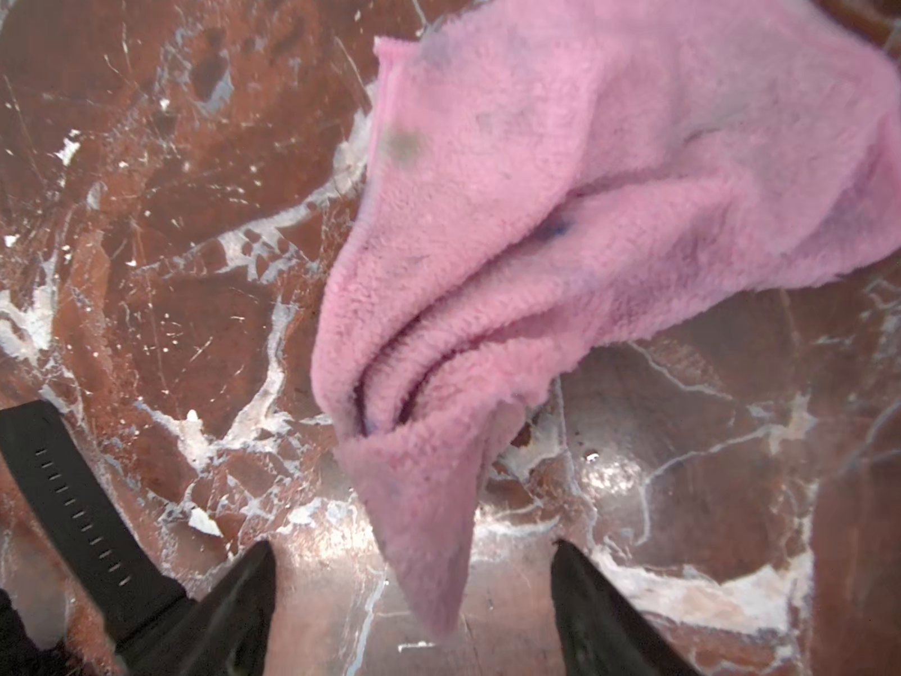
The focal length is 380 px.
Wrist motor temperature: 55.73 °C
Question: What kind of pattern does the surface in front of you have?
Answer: It is reddish brown with irregular white and grey veins, like marble.

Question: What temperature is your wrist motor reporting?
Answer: 55.73 °C

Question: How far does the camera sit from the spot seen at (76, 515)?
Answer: approximately 0.156 m

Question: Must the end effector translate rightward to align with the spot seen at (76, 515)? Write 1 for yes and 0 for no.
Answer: 0

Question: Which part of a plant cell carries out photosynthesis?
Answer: The chloroplast.

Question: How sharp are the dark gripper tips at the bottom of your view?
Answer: Blurry and out of focus.

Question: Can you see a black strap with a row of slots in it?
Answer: Yes, there is a black strap with a row of slots at the lower left.

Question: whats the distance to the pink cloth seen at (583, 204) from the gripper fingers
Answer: approximately 0.094 m

